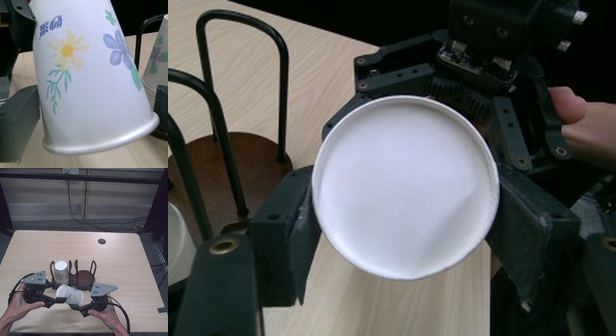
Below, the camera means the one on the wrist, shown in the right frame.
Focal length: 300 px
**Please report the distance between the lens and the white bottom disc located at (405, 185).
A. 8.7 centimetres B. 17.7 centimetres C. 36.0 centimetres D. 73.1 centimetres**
A

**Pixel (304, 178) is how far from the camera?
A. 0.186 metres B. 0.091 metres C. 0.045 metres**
B

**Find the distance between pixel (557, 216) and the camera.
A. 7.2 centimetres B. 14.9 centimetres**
A

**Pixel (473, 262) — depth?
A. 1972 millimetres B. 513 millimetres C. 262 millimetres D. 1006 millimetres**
C

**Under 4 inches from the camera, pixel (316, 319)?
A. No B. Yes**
A

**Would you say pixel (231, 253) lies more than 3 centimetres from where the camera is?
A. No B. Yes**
B

